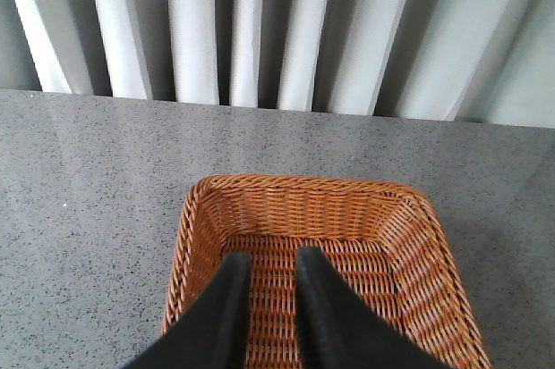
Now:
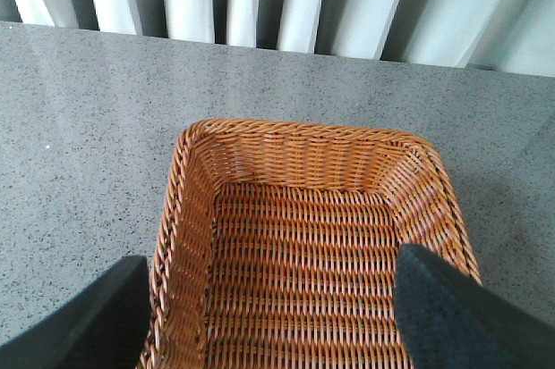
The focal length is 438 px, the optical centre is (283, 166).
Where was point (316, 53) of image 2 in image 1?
[313, 111]
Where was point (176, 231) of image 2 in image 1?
[186, 282]
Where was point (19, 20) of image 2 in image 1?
[39, 89]
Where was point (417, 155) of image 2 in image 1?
[410, 205]
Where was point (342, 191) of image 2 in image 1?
[341, 240]
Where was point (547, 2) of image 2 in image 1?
[524, 60]
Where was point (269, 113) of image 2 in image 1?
[271, 168]
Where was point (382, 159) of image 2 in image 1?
[378, 209]
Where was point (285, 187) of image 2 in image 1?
[287, 237]
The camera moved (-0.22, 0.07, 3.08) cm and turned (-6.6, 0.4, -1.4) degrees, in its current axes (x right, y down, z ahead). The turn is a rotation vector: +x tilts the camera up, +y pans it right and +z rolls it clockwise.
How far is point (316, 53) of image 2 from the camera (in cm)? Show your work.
In image 1: (313, 111)
Lens distortion: small
Corrected for the turn = (313, 111) rotated by (6.6, -0.4, 1.4) degrees = (313, 60)
Shift in y = 60 - 53 = 7 px, too small to triangulate
Depth ≈ 63.0 cm
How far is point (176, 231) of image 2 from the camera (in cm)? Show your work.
In image 1: (186, 282)
Lens distortion: small
Corrected for the turn = (186, 282) rotated by (6.6, -0.4, 1.4) degrees = (183, 227)
Shift in x = 183 - 176 = 7 px, too small to triangulate
Depth ≈ 33.3 cm
